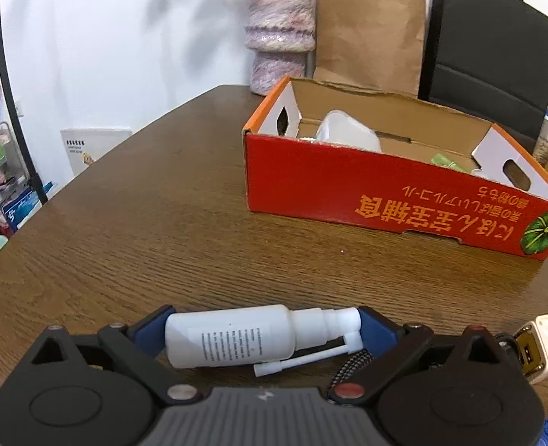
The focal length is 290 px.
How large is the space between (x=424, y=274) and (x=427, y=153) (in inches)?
9.50

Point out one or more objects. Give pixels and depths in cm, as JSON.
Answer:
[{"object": "white spray bottle", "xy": [238, 340], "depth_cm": 11.6}, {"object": "red cardboard box", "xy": [383, 196], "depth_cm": 20.2}]

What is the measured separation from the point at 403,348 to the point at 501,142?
1.303ft

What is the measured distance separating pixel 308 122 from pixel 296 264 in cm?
26.8

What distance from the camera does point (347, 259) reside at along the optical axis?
20.1 centimetres

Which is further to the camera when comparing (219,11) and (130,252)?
(219,11)

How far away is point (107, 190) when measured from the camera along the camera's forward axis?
0.861 ft

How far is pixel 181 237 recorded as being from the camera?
0.21 m

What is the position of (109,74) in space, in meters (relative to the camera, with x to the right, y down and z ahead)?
(-0.496, -0.463, 0.684)

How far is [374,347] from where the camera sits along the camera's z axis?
0.11 m

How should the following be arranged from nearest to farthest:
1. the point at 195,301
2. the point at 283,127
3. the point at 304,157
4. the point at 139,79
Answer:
the point at 195,301 < the point at 304,157 < the point at 283,127 < the point at 139,79

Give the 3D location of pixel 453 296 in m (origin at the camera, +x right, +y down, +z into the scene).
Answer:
(0.133, 0.052, 0.176)

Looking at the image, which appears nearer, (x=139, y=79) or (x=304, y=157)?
(x=304, y=157)

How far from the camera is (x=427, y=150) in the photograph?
1.214 feet

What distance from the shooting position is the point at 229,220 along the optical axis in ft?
0.75

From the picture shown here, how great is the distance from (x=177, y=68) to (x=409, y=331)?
0.76 m

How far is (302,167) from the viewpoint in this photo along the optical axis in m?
0.20

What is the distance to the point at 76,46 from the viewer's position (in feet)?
2.09
